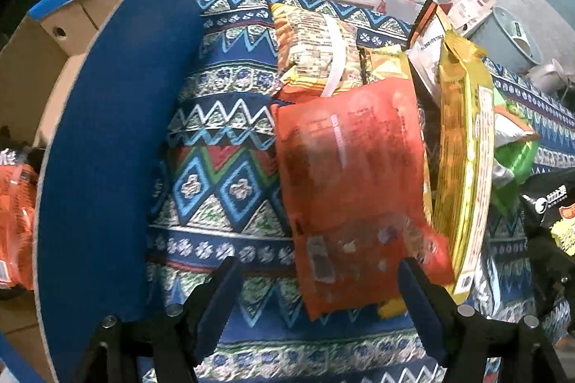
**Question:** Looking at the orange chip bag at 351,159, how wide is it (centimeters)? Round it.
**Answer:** 9 cm

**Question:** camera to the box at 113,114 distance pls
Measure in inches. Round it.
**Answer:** 4 in

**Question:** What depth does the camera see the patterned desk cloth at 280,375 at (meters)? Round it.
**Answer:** 0.15 m

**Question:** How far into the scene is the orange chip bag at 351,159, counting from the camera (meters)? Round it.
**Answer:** 0.15 m

